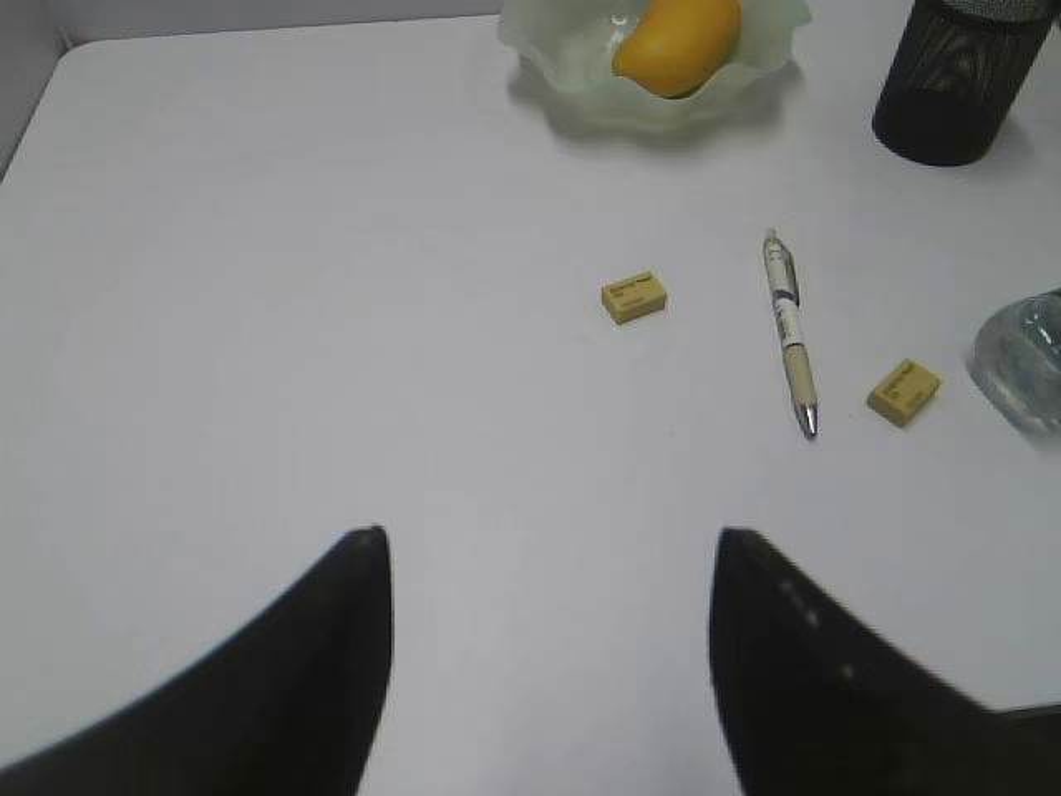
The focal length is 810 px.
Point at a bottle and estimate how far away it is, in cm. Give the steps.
Location: (1015, 365)
Endpoints: (1015, 302), (1015, 425)
Size in the image = 425 - 302 = 123 px
Physical size ≈ 6.2 cm
Depth = focal length × physical size / size in the image = 810 × 6.2 / 123 = 40.8 cm
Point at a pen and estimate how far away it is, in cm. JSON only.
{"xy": [783, 282], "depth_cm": 46.2}
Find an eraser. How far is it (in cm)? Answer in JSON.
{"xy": [907, 388], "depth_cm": 41.2}
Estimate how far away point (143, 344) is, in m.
0.452
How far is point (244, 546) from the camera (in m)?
0.374
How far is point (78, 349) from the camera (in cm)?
45.0
